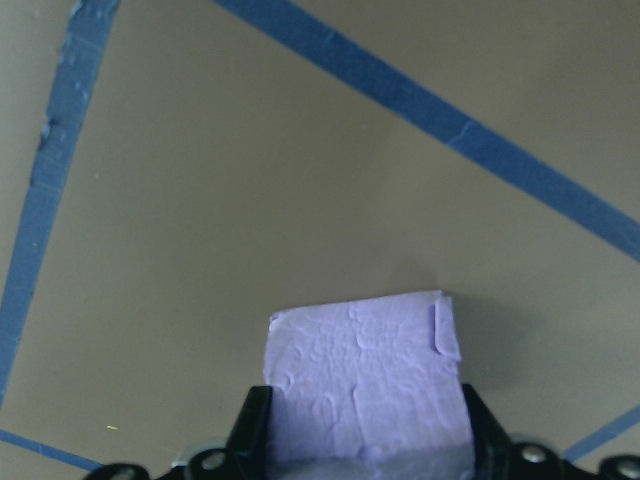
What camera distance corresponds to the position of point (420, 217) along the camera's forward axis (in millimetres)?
144

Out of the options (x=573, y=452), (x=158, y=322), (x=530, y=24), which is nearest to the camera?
(x=530, y=24)

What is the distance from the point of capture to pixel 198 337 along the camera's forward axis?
0.590ft

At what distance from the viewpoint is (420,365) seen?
0.13 meters

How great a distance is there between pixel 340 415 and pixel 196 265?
0.07 meters

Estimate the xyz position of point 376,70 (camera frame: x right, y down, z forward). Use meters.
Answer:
(0.013, -0.043, 0.120)

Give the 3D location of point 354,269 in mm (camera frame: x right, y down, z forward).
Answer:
(10, 11, 157)

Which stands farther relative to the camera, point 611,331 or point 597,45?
point 611,331

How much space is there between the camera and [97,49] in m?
0.12

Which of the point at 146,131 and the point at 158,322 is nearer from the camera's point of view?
the point at 146,131

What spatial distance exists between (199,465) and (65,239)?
93 mm

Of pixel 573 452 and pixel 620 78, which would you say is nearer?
pixel 620 78

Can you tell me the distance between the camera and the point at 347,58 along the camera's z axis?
11.9 cm

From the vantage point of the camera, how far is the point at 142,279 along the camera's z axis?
0.541 feet

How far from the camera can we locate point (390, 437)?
0.411ft

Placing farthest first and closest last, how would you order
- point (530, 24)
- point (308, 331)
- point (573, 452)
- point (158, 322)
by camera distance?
point (573, 452)
point (158, 322)
point (308, 331)
point (530, 24)

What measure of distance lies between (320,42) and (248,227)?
61 mm

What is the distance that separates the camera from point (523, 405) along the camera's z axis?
192 mm

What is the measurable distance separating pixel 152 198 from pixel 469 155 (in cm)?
9.7

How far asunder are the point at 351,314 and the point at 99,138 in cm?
9.6

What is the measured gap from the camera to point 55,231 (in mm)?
155

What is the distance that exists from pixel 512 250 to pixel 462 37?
0.227ft

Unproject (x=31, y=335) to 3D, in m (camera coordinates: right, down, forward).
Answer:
(-0.118, 0.039, 0.185)
